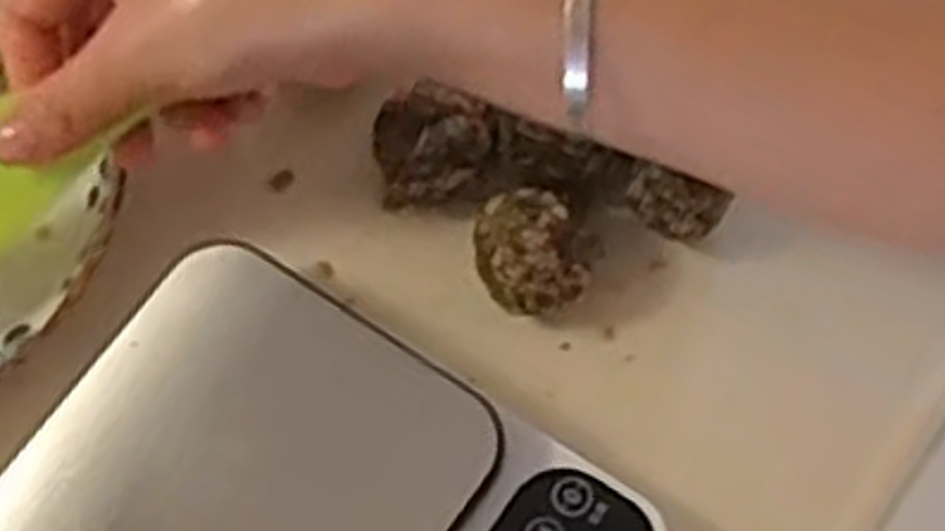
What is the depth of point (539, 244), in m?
0.439
